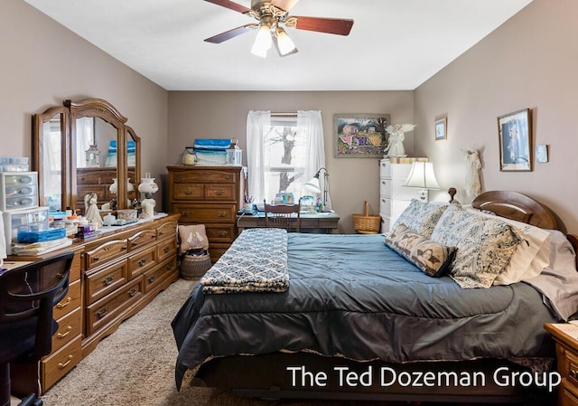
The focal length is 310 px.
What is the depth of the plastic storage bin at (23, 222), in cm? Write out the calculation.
Edges: (10, 209), (10, 254)
True size ≈ 27.5 cm
Size in pixels = 254 − 209 = 45 px
Distance from the camera = focal length × true size ÷ size in pixels = 310 × 27.5 ÷ 45 = 189.4 cm
